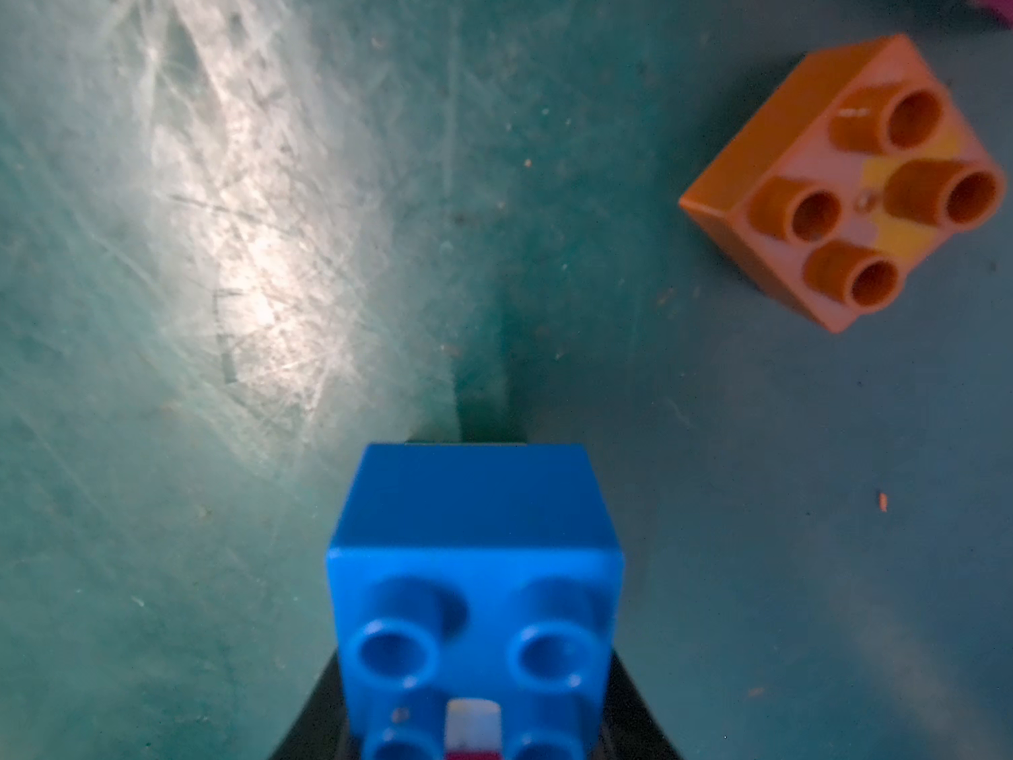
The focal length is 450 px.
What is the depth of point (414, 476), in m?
0.07
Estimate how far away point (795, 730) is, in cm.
15.8
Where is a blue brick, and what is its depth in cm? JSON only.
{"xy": [474, 549], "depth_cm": 6.2}
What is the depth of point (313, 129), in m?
0.08
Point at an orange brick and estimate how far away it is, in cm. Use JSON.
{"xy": [855, 173], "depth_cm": 7.2}
